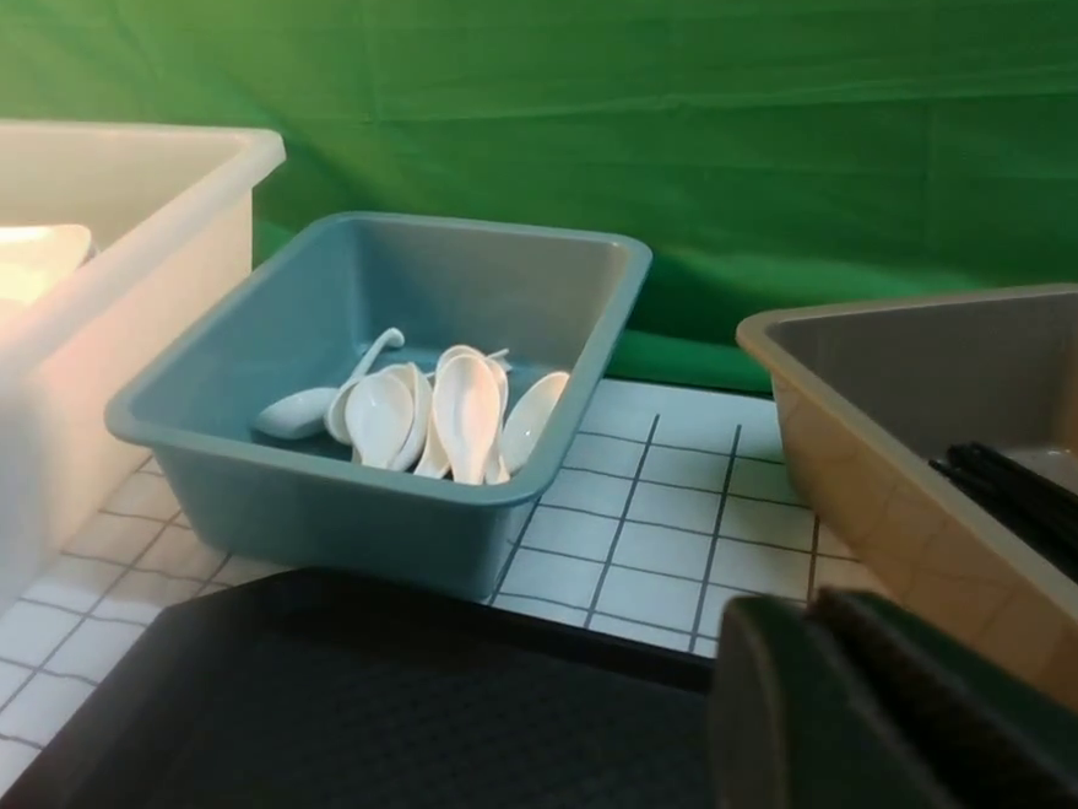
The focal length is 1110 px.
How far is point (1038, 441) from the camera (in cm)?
64.0
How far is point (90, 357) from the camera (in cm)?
58.5
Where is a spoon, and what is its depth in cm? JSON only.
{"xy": [378, 411], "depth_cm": 65.0}
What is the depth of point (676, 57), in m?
0.643
